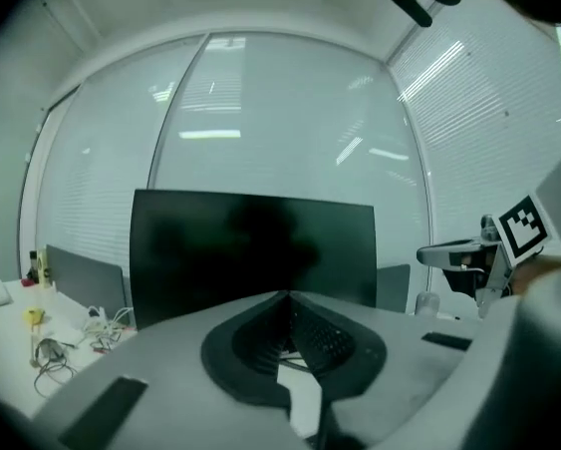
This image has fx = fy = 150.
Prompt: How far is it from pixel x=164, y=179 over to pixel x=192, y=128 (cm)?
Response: 23

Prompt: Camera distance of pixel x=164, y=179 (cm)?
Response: 47

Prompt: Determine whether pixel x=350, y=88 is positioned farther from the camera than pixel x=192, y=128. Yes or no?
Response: yes

